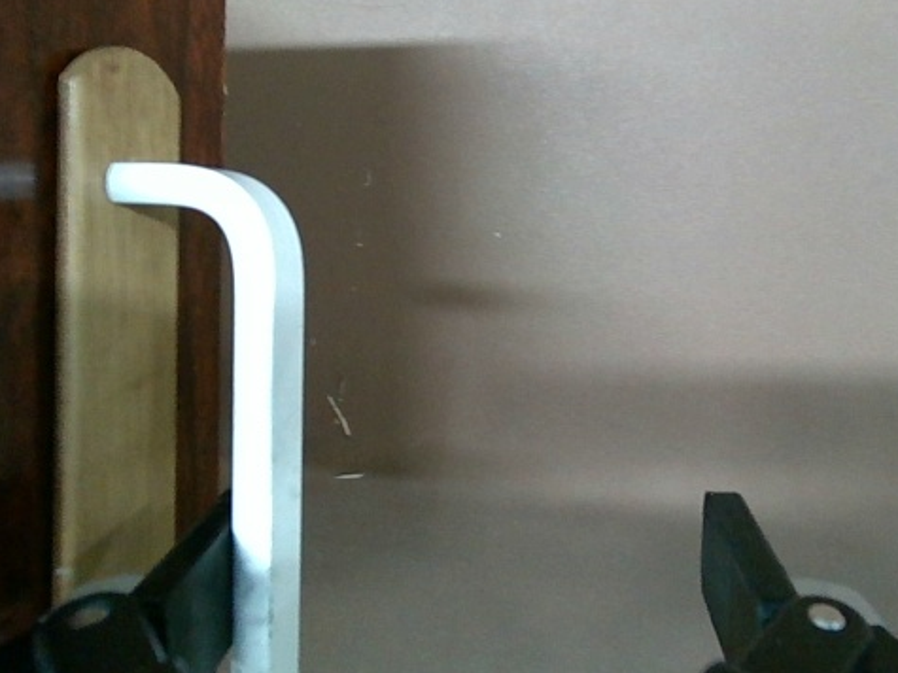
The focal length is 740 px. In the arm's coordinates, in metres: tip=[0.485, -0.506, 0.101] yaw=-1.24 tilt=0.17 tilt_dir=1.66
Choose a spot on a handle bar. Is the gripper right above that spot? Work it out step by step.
Handle bar: at (269, 394)
Where the gripper would land: (556, 382)
Error right in the picture ~ -0.027 m
Error up in the picture ~ 0.037 m
Picture right, in the arm's axes = (cos(yaw), sin(yaw)) = (cos(-1.24), sin(-1.24)) = (0.325, -0.946)
Picture up, in the arm's axes = (-sin(yaw), cos(yaw)) = (0.946, 0.325)
Move = error right * picture right + error up * picture up = -0.027 * (0.325, -0.946) + 0.037 * (0.946, 0.325) = (0.026, 0.038) m
Goal = tip + move = (0.485, -0.506) + (0.026, 0.038) = (0.511, -0.468) m
Distance to move = sqrt(0.026**2 + 0.038**2) = 0.046 m
Lined up (within 0.02 m)? 0.046 >= 0.02, so no
